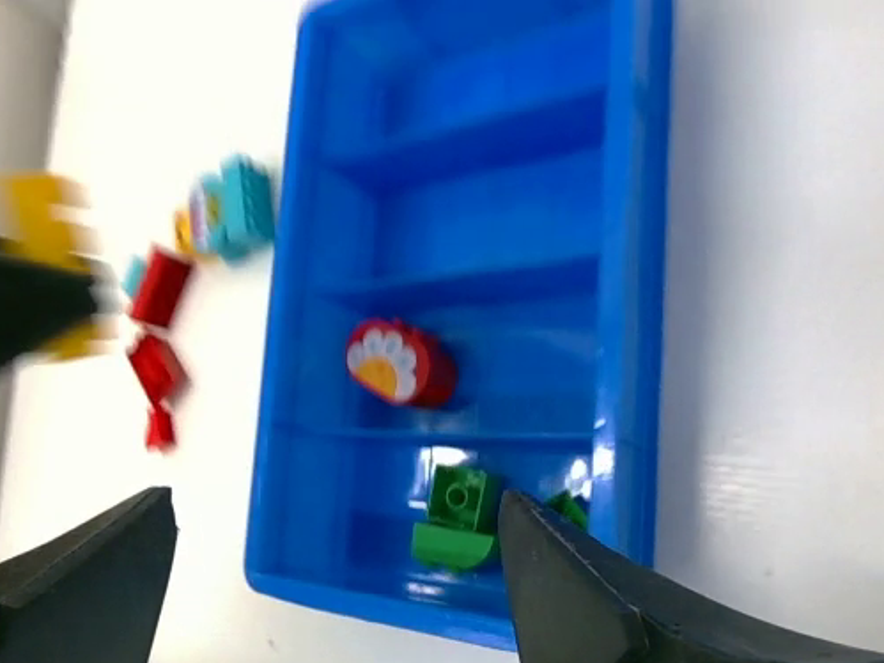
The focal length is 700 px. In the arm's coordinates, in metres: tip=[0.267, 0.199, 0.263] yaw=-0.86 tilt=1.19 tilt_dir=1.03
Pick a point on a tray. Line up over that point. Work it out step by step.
Tray: pixel (477, 144)
Where the gripper would land: (665, 541)
Offset right in the picture ≈ -0.067 m
Offset up in the picture ≈ 0.218 m
Picture right, in the arm's axes = (cos(yaw), sin(yaw)) = (cos(-0.86), sin(-0.86)) = (0.652, -0.758)
Picture up, in the arm's axes = (-sin(yaw), cos(yaw)) = (0.758, 0.652)
Move = offset right · picture right + offset up · picture up = -0.067 · (0.652, -0.758) + 0.218 · (0.758, 0.652) = (0.122, 0.193) m
Target = tip + move = (0.267, 0.199) + (0.122, 0.193) = (0.389, 0.392) m
Distance to move = √(0.122² + 0.193²) = 0.228 m
Lined up before the move (within 0.02 m)? 0.228 ≥ 0.02, so no
